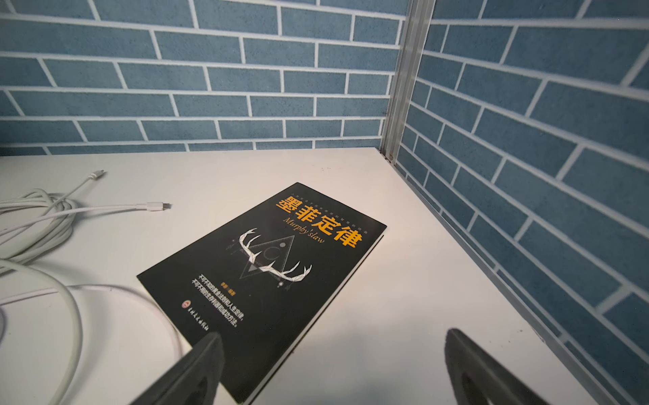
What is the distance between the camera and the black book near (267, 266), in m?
0.222 metres
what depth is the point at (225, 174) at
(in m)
0.373 metres
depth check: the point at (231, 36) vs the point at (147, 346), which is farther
the point at (231, 36)
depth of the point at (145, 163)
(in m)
0.382 metres
